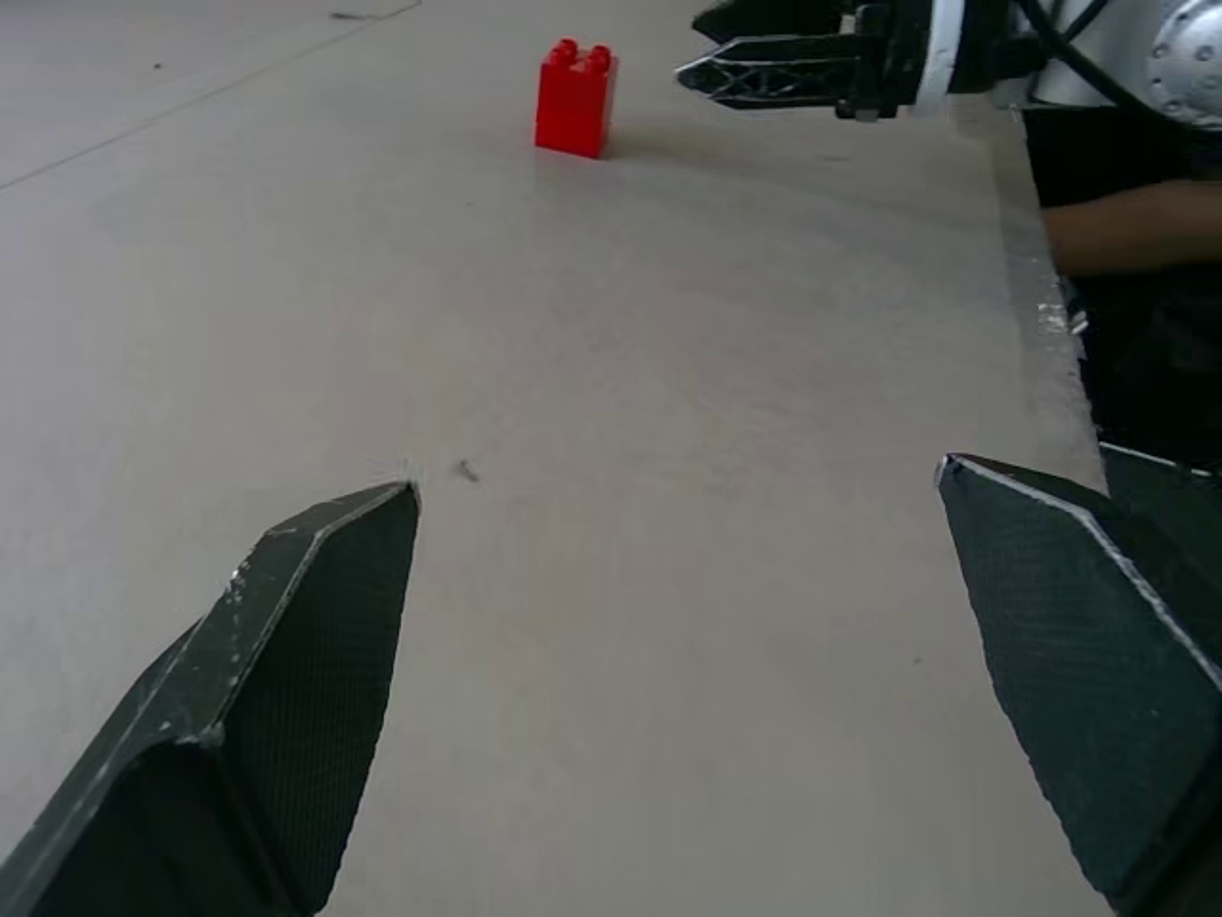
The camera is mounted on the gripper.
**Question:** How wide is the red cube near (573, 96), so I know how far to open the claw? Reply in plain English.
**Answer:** Best guess: 3.4 cm.

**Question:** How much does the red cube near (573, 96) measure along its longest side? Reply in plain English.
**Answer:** Roughly 4.8 cm.

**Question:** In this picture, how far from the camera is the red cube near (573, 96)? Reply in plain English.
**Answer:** Roughly 34.0 cm from the viewpoint.

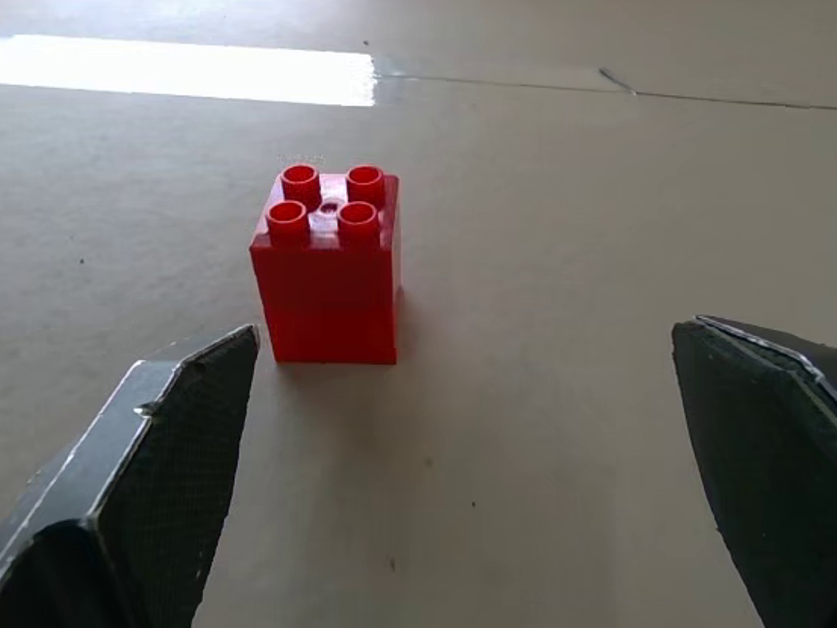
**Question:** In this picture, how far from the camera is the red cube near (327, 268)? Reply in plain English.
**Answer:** Roughly 13.6 cm from the viewpoint.

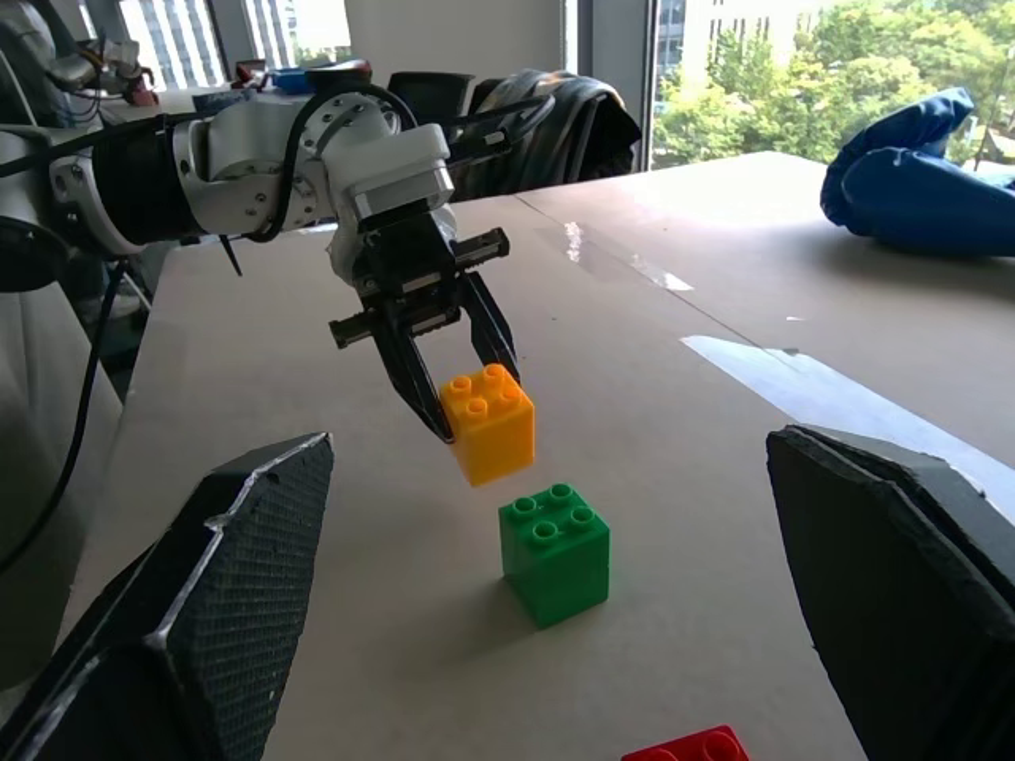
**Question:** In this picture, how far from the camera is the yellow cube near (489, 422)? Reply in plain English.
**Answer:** Roughly 26.5 cm from the viewpoint.

